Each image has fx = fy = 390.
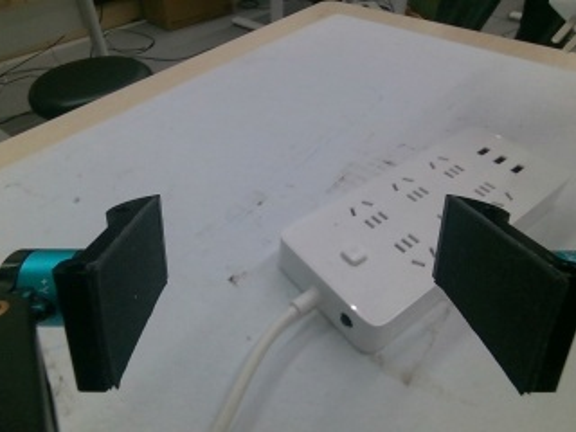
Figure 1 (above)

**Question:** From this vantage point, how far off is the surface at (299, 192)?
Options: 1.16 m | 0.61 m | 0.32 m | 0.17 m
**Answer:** 0.32 m

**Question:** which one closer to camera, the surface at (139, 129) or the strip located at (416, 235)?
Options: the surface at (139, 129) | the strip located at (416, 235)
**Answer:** the strip located at (416, 235)

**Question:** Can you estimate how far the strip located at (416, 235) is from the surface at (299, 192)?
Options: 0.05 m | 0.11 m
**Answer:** 0.11 m

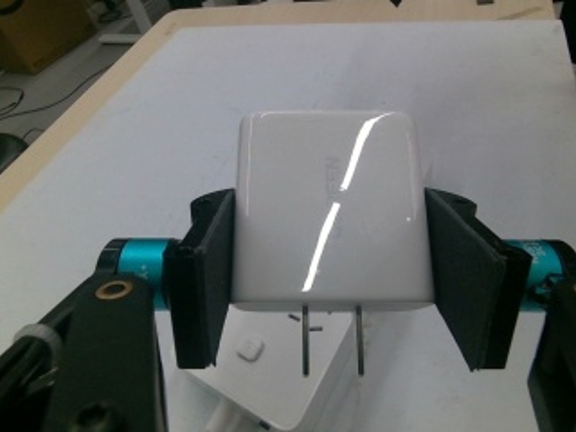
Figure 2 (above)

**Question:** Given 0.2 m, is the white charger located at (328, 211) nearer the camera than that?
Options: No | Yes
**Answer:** Yes

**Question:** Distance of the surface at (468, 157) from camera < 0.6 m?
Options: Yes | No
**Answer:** Yes

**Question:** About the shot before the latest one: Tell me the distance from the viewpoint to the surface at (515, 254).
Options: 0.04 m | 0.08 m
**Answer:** 0.08 m

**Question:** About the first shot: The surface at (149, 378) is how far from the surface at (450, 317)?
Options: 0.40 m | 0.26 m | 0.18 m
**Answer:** 0.18 m

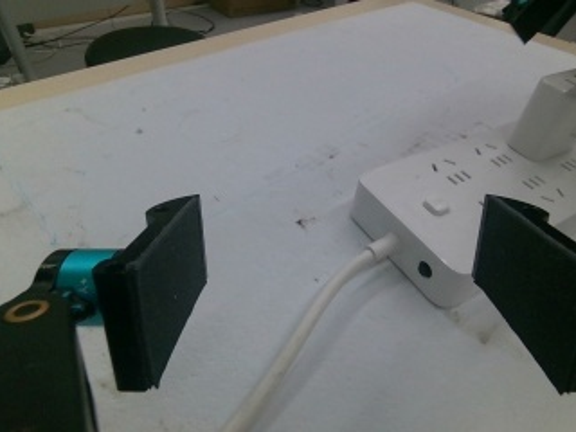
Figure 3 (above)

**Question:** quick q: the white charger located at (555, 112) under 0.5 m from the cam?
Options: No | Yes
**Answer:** Yes

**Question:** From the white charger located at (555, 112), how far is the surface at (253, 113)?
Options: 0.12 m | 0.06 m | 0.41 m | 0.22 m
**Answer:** 0.22 m

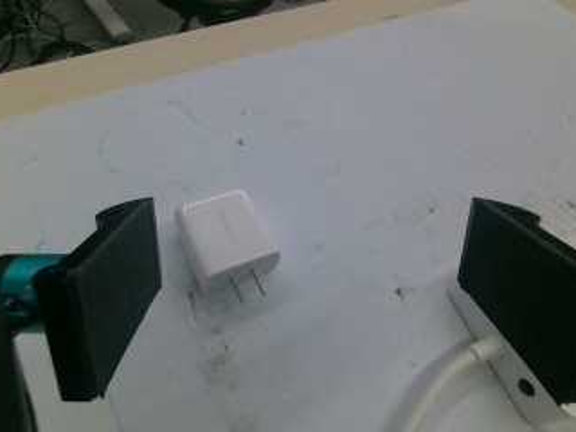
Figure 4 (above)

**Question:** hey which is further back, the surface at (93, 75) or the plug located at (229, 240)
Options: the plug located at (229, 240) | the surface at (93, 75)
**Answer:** the surface at (93, 75)

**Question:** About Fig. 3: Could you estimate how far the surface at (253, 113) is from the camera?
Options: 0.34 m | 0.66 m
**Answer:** 0.34 m

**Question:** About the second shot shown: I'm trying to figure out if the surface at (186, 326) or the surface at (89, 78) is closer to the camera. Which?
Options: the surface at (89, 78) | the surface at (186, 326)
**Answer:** the surface at (186, 326)

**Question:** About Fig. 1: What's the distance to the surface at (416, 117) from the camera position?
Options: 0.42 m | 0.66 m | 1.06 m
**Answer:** 0.42 m

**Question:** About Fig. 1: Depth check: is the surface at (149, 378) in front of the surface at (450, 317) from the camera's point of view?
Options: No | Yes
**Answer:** Yes

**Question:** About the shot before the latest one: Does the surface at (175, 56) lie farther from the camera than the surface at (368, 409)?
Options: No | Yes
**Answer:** Yes

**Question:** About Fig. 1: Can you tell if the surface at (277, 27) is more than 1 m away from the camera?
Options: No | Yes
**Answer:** No

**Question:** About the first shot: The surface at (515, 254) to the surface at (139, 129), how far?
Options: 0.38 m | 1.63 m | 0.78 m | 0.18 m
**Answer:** 0.38 m

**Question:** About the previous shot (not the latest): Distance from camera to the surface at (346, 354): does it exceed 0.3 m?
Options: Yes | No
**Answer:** No

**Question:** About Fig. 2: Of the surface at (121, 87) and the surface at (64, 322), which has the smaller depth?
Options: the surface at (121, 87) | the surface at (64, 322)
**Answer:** the surface at (64, 322)

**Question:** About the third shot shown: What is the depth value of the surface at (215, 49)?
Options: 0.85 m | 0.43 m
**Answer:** 0.43 m

